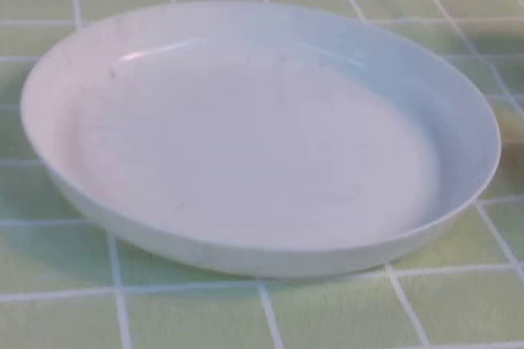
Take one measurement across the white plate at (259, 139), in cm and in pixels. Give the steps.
Physical size ≈ 17.9 cm
Opposite edges: (22, 111), (494, 167)
Size in the image = sqrt((494 - 22)^2 + (167 - 111)^2) = 475 px
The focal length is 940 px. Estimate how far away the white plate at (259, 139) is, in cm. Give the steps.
Depth = focal length * physical size / size in the image = 940 * 17.9 / 475 = 35.4 cm
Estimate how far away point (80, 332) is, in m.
0.296
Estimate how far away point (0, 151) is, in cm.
36.7
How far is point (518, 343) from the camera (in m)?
0.309
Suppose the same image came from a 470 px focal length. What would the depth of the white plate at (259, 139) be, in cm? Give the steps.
Depth = focal length * physical size / size in the image = 470 * 17.9 / 475 = 17.7 cm
